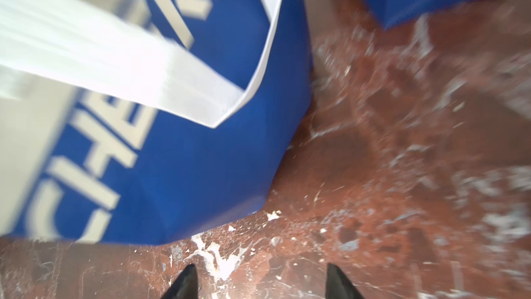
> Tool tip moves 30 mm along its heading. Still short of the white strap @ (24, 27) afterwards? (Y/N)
N.
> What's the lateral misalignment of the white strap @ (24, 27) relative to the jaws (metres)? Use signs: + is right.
-0.074
